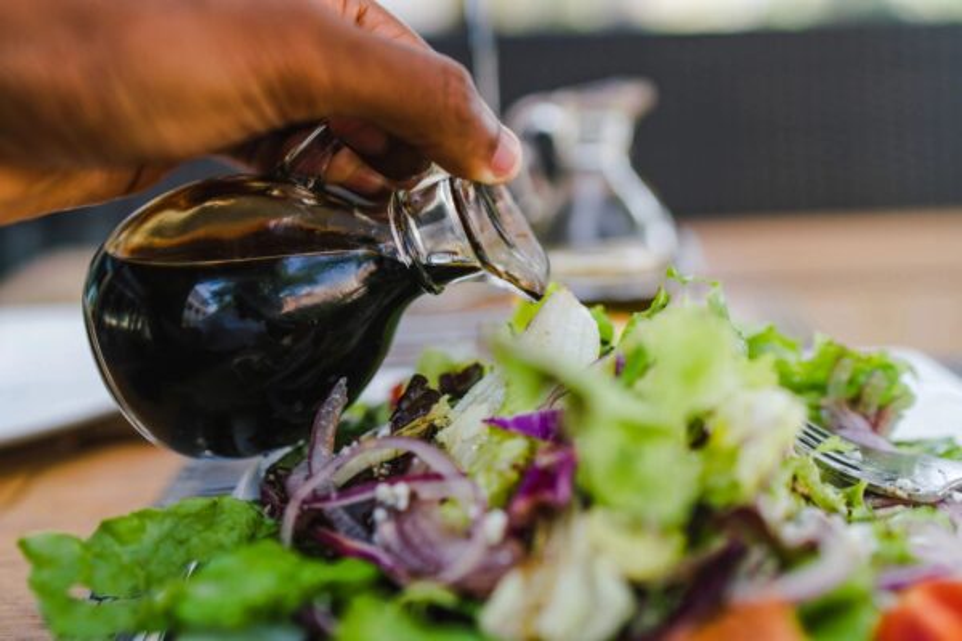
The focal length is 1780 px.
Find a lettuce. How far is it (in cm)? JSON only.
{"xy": [837, 378], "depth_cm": 60.1}
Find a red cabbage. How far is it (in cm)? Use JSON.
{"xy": [544, 484], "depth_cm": 43.1}
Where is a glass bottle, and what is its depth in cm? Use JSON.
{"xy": [279, 294], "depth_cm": 51.6}
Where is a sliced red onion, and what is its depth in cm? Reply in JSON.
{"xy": [366, 449], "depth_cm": 48.0}
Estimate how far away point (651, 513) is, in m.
0.399
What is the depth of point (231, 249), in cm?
51.7
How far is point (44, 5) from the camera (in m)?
0.448
